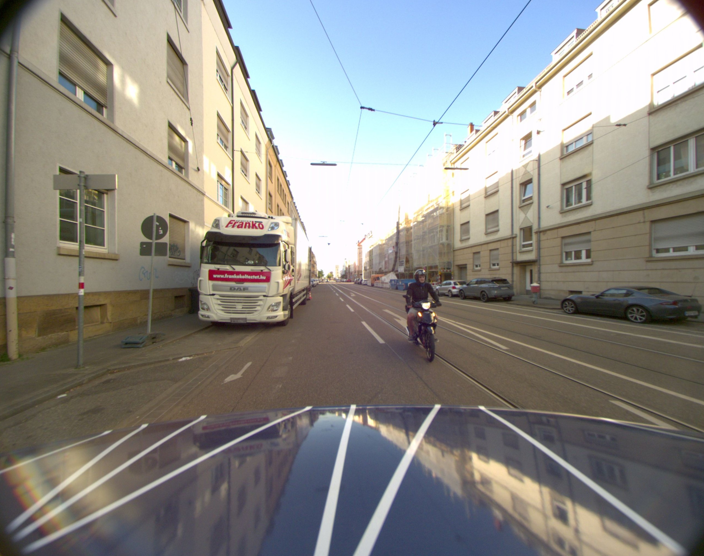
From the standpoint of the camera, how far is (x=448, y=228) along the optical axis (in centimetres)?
2833

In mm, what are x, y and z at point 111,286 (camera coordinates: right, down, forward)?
(-6440, 241, 6694)

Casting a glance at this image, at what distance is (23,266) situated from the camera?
4771mm

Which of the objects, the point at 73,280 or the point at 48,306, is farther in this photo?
the point at 73,280

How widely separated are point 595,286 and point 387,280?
92.3 feet

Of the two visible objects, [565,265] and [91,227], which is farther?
[565,265]

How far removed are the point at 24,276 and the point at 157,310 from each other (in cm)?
387

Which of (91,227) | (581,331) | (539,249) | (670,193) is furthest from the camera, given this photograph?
(539,249)

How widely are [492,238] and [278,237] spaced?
20.1 metres

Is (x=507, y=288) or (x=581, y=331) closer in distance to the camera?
(x=581, y=331)

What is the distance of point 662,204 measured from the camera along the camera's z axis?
1051cm

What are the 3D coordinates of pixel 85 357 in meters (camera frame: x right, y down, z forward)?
(-5.42, 1.62, 5.07)

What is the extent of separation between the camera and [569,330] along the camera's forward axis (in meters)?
7.73

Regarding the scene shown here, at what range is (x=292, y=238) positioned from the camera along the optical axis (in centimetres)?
923

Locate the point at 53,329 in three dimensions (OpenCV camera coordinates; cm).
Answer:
(-624, 107, 523)

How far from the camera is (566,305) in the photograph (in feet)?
35.7

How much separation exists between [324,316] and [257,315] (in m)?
4.39

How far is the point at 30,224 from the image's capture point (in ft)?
16.0

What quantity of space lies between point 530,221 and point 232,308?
1960 centimetres

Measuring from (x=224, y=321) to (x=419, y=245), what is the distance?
29239 mm

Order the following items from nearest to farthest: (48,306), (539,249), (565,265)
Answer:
(48,306)
(565,265)
(539,249)

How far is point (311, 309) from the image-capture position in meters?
13.7

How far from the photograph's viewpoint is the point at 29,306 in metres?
4.82
